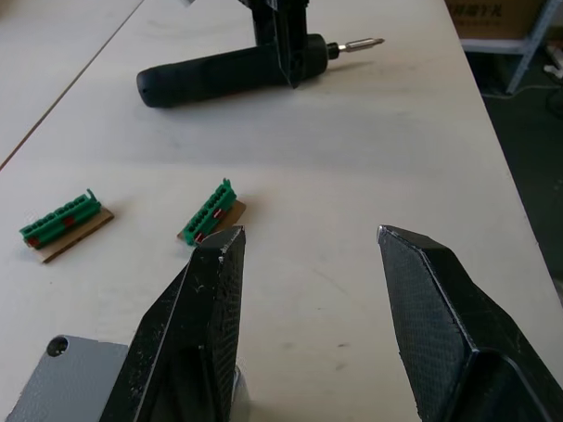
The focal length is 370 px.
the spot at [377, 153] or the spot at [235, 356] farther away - the spot at [377, 153]
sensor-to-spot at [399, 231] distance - 9.4 centimeters
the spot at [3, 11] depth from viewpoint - 46.4 centimeters
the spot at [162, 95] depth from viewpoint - 30.7 centimeters
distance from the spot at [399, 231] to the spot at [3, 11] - 60.3 centimeters
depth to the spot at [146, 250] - 23.0 centimeters
